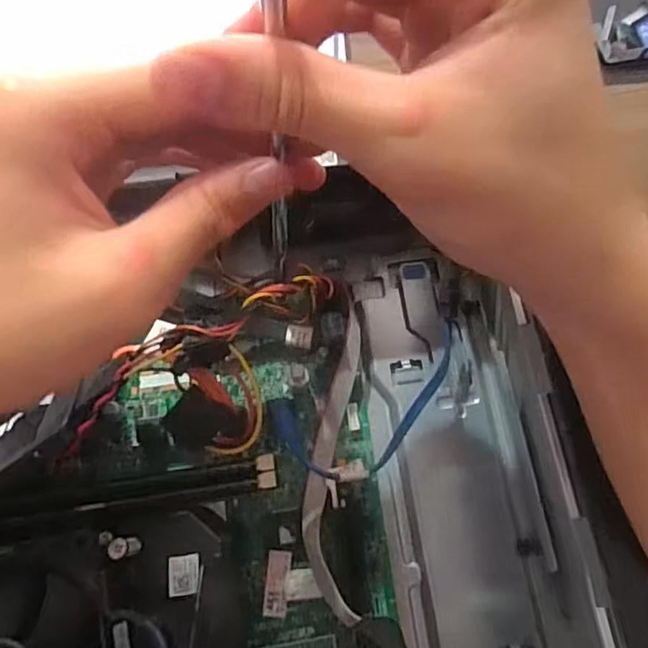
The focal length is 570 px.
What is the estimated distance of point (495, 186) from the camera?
0.126 m

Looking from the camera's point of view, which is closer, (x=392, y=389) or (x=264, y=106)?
(x=264, y=106)

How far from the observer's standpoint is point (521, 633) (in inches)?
10.60

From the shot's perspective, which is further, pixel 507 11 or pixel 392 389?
pixel 392 389

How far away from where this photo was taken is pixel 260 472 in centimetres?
26.1

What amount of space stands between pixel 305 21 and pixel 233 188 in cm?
5.3

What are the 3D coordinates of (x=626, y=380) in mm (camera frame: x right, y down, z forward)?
(85, 16, 159)

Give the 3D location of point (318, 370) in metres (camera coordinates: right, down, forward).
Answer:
(-0.002, 0.023, 0.295)

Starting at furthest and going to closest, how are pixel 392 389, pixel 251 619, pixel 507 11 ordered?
pixel 392 389 > pixel 251 619 > pixel 507 11

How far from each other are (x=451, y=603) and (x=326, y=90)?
0.241m

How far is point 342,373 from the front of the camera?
0.282 meters

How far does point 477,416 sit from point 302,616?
0.122 m

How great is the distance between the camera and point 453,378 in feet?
0.975

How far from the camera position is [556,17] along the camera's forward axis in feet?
0.387

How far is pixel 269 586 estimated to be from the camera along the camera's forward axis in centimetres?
27.0

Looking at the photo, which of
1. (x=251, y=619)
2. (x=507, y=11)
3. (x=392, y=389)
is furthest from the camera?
(x=392, y=389)

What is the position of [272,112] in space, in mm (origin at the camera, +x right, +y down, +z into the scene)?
(-11, -47, 123)

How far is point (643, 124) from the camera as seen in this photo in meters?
0.389

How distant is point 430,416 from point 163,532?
0.440 feet

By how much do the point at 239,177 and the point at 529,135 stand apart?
8.2 cm

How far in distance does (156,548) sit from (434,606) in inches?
5.06

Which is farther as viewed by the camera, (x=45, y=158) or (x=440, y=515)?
(x=440, y=515)

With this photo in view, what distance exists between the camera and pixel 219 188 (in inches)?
6.27
